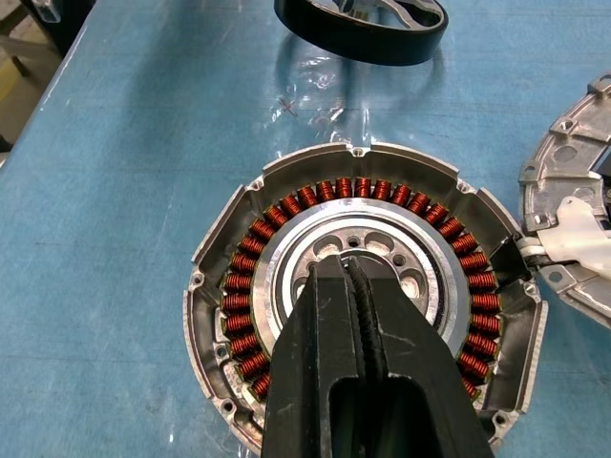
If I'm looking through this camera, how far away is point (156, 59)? Point (156, 59) has a depth from the camera of 8 inches.
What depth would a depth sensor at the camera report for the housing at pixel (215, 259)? Measured from the camera, the housing at pixel (215, 259) is 5 inches away.
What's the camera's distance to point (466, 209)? Point (466, 209) lies at roughly 5 inches from the camera.
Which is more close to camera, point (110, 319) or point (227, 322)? Of point (110, 319) and point (227, 322), the camera is closer to point (227, 322).
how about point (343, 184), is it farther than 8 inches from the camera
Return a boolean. False
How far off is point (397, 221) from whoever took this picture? The camera sees point (397, 221) at a depth of 4 inches.
